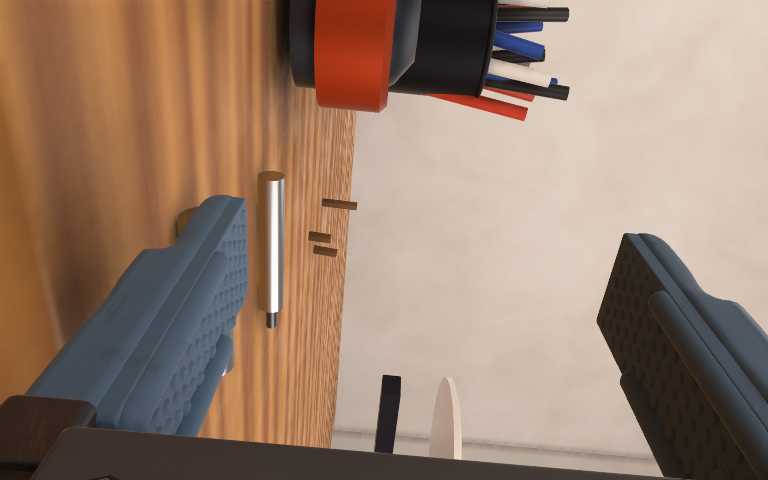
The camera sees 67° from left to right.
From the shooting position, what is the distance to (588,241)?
7.329 ft

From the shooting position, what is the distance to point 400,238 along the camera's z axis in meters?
2.254

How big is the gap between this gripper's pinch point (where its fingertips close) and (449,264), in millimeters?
2165

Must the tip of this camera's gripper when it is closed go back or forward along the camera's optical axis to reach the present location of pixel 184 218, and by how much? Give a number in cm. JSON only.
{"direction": "forward", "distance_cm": 3.0}

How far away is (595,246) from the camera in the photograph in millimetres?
2243

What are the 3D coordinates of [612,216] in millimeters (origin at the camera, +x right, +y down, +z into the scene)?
(856, -88, 2181)

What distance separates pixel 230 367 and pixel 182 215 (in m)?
0.060

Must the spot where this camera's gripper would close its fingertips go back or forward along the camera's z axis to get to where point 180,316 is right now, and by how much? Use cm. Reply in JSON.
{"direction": "back", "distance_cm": 5.2}

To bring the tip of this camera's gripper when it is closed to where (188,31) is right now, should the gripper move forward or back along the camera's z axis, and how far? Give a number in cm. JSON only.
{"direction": "forward", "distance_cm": 2.5}

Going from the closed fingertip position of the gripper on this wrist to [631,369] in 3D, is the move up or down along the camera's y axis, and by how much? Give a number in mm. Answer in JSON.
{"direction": "down", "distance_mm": 24}

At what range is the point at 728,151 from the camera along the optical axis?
6.725ft

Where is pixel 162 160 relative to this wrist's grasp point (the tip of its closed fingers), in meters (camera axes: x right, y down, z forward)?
(-0.075, -0.029, 0.014)

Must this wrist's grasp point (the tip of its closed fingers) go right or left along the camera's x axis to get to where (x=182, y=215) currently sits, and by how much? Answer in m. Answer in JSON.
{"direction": "left", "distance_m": 0.076}

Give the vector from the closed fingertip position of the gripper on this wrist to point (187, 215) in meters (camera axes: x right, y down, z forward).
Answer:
(-0.074, -0.013, 0.032)

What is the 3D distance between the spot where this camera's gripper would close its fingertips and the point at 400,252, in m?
2.132

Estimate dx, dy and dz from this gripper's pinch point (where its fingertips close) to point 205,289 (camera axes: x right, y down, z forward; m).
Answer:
(-0.046, 0.004, -0.043)

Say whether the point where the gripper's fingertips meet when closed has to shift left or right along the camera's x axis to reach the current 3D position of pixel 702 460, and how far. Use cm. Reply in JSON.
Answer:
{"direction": "right", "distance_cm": 4.5}

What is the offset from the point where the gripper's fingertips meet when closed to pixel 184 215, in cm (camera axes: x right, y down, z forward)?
(-7.5, -1.3, 3.2)
